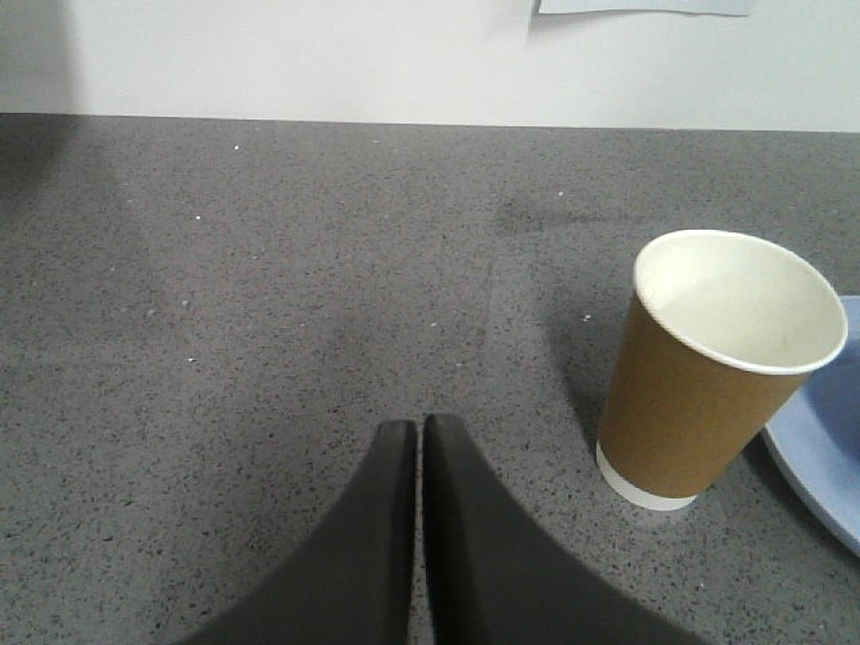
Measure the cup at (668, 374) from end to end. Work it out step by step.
Real size ≈ 13.5 cm
Endpoints: (597, 448), (788, 252)
Size in the image = √((788 - 597)² + (448 - 252)²) = 274 px
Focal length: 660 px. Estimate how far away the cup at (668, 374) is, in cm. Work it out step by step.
Distance from the camera = focal length × real size / size in the image = 660 × 13.5 / 274 = 32.5 cm
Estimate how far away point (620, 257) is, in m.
0.51
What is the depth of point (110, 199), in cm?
51.9
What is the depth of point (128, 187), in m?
0.53
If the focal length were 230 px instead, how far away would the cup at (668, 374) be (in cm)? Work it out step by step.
Distance from the camera = focal length × real size / size in the image = 230 × 13.5 / 274 = 11.3 cm
